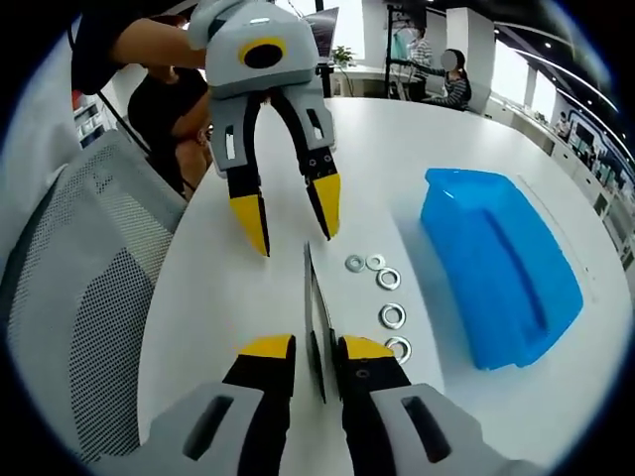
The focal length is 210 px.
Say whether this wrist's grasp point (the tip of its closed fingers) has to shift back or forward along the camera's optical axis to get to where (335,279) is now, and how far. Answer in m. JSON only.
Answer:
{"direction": "forward", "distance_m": 0.029}

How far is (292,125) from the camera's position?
142 millimetres

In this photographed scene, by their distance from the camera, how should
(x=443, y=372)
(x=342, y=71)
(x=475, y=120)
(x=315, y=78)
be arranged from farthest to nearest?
(x=342, y=71) → (x=475, y=120) → (x=315, y=78) → (x=443, y=372)

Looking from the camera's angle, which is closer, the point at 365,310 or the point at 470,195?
the point at 365,310

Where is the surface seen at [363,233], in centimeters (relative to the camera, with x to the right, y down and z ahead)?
(3.9, -0.8, 18.1)

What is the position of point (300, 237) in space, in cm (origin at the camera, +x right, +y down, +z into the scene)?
(-1.6, -0.4, 18.3)

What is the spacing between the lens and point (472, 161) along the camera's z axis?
0.272 metres

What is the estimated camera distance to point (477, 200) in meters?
0.176

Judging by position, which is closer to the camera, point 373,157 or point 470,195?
point 470,195

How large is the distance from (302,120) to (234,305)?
5.75 inches

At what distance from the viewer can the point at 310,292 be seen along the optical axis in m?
0.149

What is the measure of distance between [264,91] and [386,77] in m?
1.863

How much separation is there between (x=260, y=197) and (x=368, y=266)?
0.315 ft

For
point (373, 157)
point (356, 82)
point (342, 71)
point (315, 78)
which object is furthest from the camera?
point (356, 82)

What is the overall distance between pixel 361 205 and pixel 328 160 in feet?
0.244

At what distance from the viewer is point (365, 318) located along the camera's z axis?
13.3cm

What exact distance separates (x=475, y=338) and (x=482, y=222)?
136 mm

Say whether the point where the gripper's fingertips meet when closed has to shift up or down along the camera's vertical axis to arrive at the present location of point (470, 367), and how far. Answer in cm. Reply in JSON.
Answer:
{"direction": "down", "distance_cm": 2.6}

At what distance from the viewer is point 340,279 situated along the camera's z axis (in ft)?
0.506

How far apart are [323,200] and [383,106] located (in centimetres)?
50.2

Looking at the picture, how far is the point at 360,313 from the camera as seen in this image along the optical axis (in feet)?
0.445

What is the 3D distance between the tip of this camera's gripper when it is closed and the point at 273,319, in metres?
0.038

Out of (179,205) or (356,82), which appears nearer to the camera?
(179,205)

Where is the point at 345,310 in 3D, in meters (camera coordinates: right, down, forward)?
(0.018, 0.047, 0.138)

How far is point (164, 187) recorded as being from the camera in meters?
0.204

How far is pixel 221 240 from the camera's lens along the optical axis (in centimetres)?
18.6

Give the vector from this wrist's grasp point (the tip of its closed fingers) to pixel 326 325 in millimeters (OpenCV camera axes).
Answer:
(1, -6, 6)
